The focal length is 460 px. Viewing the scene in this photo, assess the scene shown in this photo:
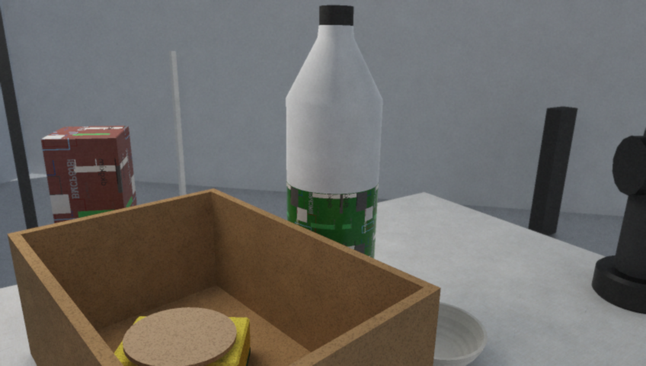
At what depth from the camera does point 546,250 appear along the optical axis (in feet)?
2.189

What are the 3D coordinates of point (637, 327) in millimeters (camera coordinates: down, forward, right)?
(152, 486, 331)

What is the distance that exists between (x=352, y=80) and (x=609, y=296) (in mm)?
397

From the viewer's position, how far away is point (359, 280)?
36.7cm

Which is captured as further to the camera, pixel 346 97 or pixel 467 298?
pixel 467 298

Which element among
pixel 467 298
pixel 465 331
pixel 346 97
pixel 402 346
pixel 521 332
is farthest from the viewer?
pixel 467 298

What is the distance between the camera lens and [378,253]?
2.126ft

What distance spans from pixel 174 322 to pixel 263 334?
0.314 ft

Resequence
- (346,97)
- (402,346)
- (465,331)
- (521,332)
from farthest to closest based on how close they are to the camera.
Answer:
(521,332)
(465,331)
(346,97)
(402,346)

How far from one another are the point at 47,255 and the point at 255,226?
7.35 inches

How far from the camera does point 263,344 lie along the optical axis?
17.47 inches

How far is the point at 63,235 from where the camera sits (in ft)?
1.375

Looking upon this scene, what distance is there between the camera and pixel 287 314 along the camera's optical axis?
17.73 inches

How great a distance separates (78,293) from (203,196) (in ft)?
0.503

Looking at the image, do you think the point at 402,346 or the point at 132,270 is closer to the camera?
the point at 402,346

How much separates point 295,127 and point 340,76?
0.193 ft

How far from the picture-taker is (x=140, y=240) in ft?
1.546

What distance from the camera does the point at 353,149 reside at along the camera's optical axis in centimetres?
39.4

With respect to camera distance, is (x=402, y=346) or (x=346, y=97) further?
(x=346, y=97)

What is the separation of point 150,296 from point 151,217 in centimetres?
8.8

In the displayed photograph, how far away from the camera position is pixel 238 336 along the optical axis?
39.5 cm

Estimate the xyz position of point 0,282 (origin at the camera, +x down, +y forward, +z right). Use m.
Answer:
(0.515, 2.395, -1.672)

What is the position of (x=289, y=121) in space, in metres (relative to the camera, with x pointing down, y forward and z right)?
(-0.054, 0.409, -0.029)
